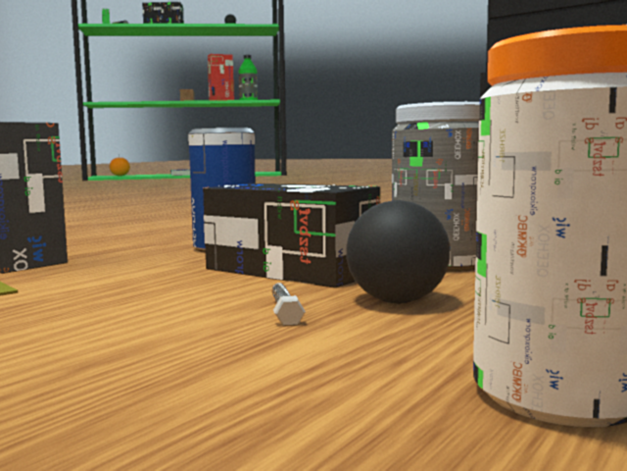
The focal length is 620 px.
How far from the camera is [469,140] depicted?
491 millimetres

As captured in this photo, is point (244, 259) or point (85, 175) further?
point (85, 175)

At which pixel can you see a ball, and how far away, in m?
[398,251], 0.375 m

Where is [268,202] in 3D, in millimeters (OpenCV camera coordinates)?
(-35, -25, 479)

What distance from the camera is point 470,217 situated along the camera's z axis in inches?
19.68

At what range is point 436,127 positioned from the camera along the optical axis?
490 millimetres

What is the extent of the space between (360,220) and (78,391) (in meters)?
0.20

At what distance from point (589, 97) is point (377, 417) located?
13.4 cm

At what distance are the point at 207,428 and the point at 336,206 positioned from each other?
24.4 cm

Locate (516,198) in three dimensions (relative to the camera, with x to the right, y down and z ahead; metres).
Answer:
(0.072, -0.013, 0.225)

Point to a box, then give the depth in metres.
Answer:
(284,230), 0.473 metres

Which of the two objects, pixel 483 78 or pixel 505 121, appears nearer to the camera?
pixel 505 121

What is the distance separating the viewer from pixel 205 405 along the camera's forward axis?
247 mm

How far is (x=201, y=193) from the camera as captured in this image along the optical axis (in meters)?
0.60

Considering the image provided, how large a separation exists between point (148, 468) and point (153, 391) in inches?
2.61

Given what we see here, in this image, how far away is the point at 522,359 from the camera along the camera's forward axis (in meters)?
0.23

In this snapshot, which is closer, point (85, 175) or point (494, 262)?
point (494, 262)

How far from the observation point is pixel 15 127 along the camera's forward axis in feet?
1.69

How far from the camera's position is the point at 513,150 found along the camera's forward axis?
22.4 centimetres
